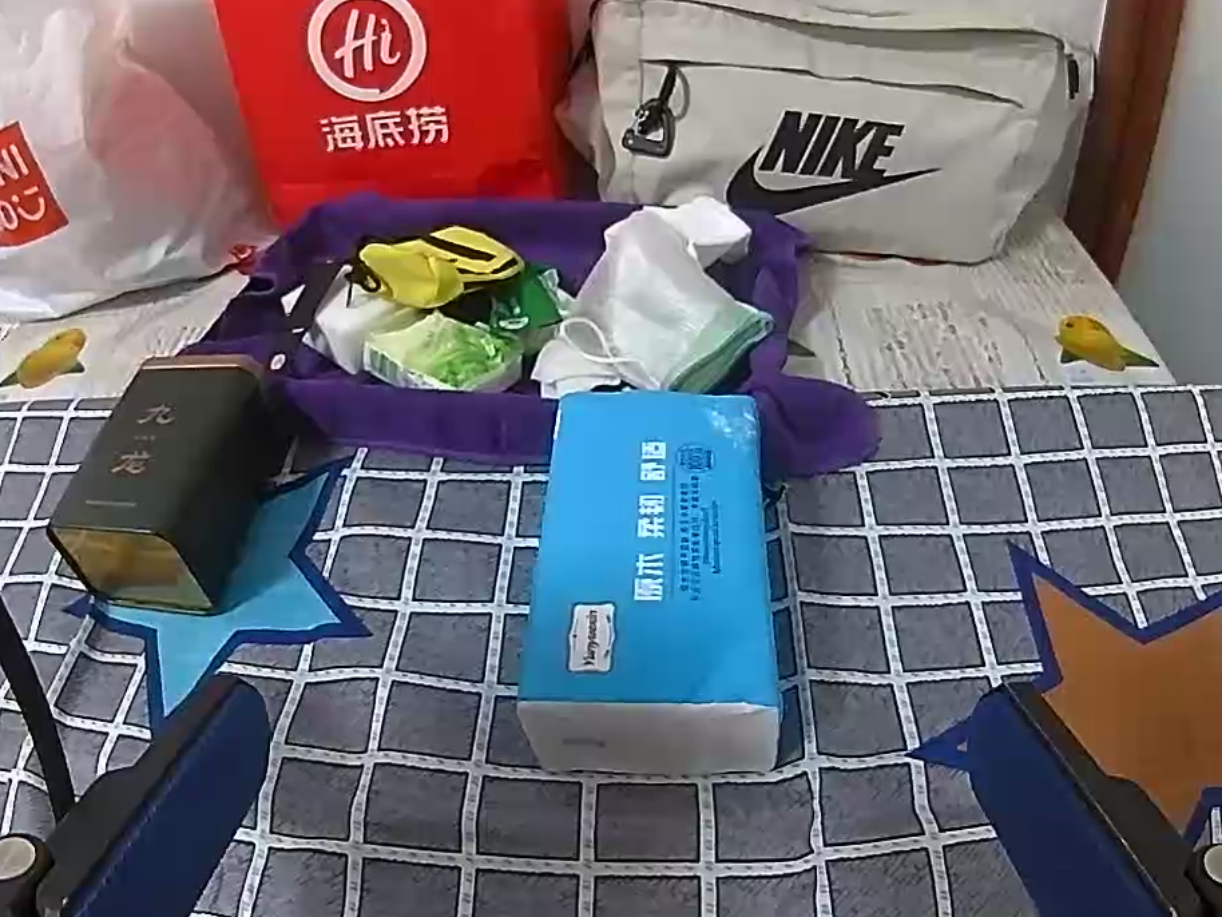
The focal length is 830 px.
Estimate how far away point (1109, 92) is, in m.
0.604
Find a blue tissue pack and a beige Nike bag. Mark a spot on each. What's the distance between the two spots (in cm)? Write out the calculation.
Blue tissue pack: at (651, 615), depth ≈ 27.9 cm
Beige Nike bag: at (859, 103), depth ≈ 49.0 cm
Offset in the image plane ≈ 31.8 cm
Depth offset = 49.0 - 27.9 = 21.1 cm
Total distance = √(offset in the image plane² + depth offset²) = √(31.8² + 21.1²) = 38.2 cm
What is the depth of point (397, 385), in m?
0.437
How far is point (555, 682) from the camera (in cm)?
26.6
